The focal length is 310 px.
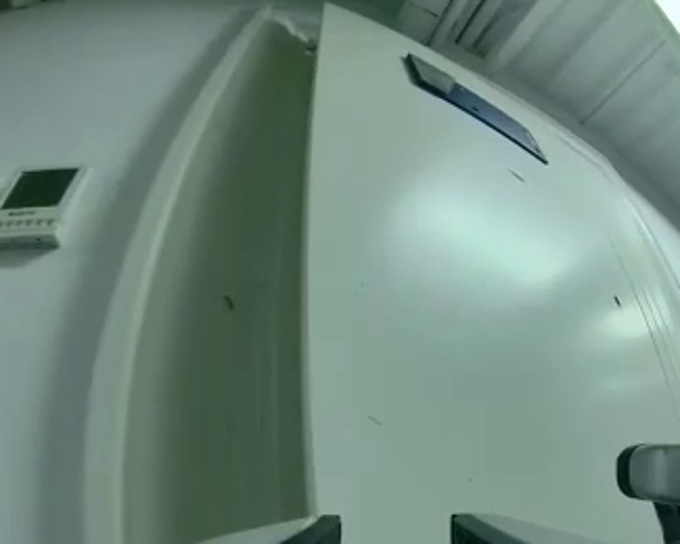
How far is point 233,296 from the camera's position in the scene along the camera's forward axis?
0.205 metres

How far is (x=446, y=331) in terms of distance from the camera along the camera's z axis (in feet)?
0.591

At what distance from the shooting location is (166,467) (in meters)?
0.133

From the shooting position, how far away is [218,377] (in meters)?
0.171

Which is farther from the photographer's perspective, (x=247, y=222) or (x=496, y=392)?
(x=247, y=222)

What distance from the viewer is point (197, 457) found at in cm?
14.2

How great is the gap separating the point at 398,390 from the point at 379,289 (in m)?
0.059

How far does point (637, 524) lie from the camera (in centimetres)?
14.1

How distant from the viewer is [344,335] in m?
0.153

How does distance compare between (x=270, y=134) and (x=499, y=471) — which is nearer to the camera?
(x=499, y=471)

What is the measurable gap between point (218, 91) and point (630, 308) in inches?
23.50

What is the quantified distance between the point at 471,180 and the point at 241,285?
0.240 m

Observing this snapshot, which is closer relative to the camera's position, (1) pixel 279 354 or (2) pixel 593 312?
(1) pixel 279 354

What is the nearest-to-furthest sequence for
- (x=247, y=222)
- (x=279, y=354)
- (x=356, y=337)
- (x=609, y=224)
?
(x=356, y=337) < (x=279, y=354) < (x=247, y=222) < (x=609, y=224)

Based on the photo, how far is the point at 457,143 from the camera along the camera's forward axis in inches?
13.62

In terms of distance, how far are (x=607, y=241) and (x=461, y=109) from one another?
0.325 meters

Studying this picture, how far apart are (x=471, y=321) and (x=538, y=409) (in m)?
0.079

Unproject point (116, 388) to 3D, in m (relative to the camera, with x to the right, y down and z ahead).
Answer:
(-0.125, 0.055, 0.149)

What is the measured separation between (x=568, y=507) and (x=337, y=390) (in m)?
0.179

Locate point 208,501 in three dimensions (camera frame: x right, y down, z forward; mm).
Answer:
(-73, 111, 129)

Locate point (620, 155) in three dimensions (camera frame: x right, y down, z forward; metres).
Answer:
(1.318, -0.672, 1.224)

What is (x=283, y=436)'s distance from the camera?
16.1 centimetres

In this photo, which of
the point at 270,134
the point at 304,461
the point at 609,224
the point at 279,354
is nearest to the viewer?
the point at 304,461
